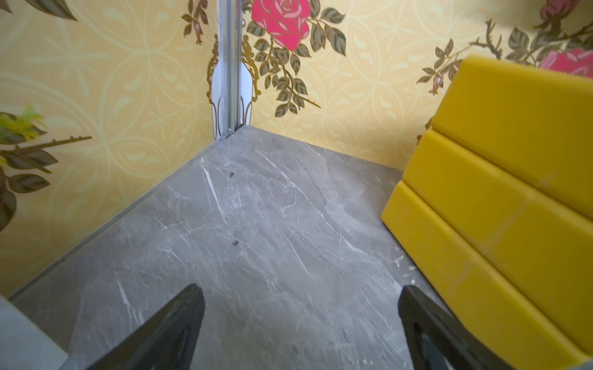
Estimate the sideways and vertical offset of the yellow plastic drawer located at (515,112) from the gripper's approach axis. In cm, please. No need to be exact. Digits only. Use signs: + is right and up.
(19, 6)
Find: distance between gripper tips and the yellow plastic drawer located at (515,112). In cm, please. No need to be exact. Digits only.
23
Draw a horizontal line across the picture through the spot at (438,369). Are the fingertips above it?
yes
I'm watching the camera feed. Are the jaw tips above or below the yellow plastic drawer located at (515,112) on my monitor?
below
